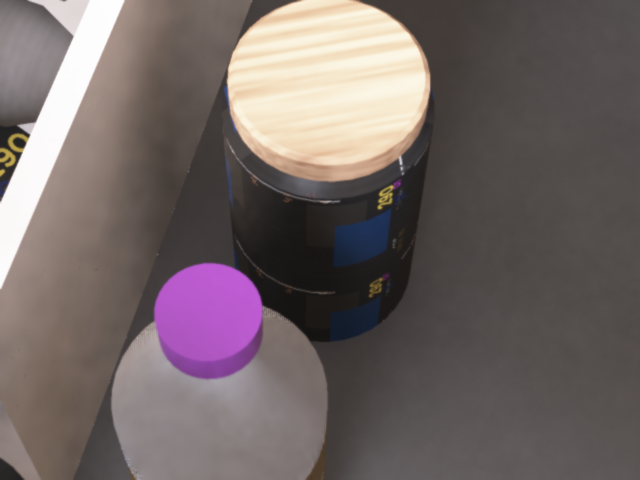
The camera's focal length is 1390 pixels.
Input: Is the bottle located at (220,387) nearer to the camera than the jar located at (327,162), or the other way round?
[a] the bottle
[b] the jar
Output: a
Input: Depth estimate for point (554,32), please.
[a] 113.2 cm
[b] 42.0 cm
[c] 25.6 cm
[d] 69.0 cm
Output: d
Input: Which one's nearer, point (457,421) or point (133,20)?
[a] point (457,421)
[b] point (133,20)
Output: b
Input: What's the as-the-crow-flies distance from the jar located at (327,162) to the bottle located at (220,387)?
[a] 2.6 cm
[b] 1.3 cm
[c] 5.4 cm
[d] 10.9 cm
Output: d
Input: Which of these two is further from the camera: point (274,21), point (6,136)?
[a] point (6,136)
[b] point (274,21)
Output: a
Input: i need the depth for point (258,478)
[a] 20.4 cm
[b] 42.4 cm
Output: b
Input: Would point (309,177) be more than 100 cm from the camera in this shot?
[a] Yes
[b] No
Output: b
